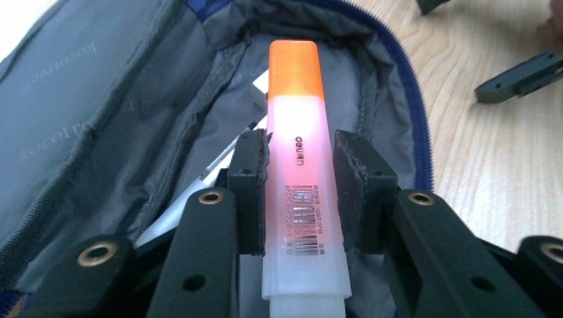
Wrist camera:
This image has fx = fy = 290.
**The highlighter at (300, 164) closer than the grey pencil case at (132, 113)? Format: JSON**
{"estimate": true}

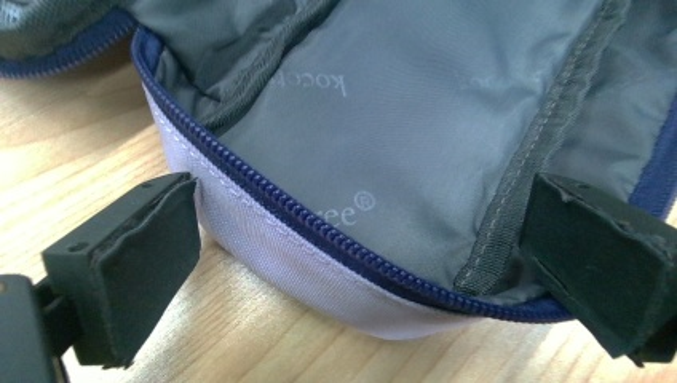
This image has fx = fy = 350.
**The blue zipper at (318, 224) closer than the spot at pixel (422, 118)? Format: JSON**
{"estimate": true}

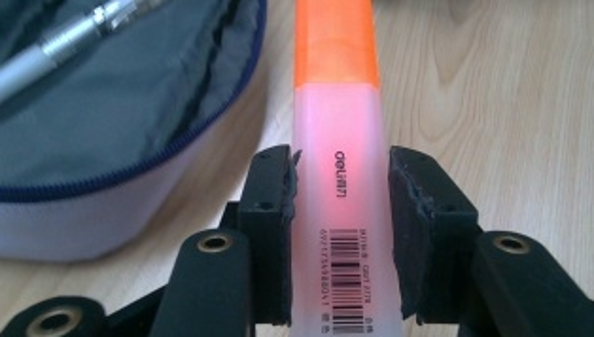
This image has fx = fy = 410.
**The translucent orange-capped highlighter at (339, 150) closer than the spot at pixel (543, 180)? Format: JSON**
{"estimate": true}

